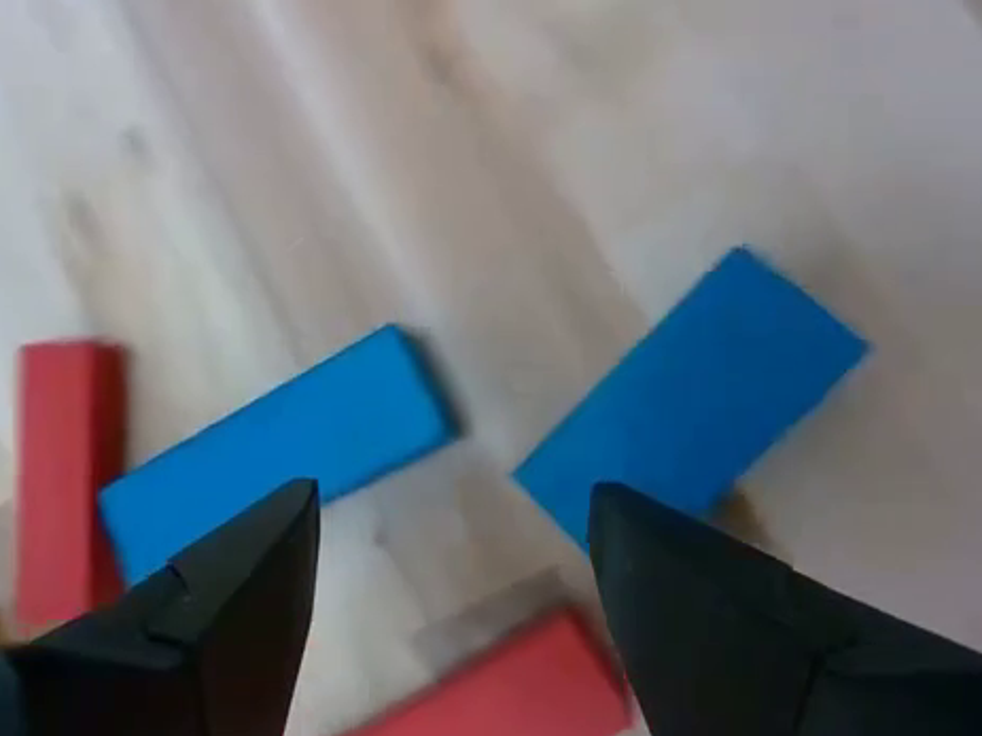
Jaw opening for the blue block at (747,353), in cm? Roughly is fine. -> 3
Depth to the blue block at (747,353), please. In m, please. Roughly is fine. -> 0.12
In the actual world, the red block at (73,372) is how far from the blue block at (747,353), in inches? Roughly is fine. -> 6
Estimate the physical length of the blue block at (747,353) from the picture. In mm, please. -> 59
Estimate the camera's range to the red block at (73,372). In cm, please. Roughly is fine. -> 18
